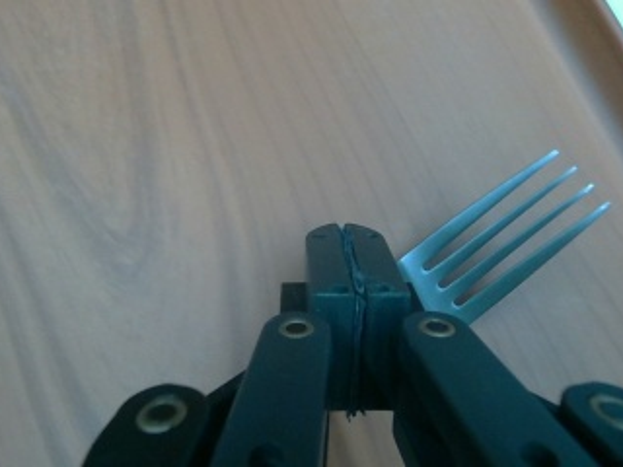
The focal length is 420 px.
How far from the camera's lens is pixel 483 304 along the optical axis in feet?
0.36

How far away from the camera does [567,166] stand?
0.403ft

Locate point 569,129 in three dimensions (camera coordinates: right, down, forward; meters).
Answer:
(0.076, -0.031, 0.125)

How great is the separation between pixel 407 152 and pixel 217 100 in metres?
0.06

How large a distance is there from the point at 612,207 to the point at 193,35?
133 millimetres

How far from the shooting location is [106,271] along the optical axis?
0.370ft

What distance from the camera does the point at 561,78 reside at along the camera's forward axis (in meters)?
0.13

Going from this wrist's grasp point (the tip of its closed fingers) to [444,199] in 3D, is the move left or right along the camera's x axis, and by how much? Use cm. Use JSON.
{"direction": "right", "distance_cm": 3.1}

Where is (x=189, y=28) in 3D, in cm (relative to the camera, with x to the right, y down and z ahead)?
(-3.8, -6.4, 13.0)

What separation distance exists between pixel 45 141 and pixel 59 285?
0.139 feet

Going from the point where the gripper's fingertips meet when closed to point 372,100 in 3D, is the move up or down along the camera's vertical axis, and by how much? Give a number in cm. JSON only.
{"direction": "up", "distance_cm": 4.6}

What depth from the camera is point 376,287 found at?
0.08 meters

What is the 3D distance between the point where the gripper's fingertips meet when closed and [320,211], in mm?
15

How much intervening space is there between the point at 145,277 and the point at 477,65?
0.381 ft

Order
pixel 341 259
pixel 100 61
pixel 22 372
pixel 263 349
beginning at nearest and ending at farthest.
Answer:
pixel 263 349 → pixel 341 259 → pixel 22 372 → pixel 100 61

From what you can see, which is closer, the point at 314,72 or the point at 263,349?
the point at 263,349

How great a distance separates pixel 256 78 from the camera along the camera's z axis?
127 millimetres

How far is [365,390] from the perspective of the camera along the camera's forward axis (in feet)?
0.26

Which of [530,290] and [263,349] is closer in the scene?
[263,349]

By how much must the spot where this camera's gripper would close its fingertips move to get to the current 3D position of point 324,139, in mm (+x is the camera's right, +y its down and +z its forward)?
(-3, -34, 11)

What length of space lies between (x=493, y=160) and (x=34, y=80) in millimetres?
138

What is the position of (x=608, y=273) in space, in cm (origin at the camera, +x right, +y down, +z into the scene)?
(8.1, 1.1, 11.6)

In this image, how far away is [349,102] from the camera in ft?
0.41

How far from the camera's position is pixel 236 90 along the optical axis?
126 millimetres

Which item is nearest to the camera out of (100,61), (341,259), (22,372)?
(341,259)

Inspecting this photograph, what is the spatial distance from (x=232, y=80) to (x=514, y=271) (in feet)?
0.32
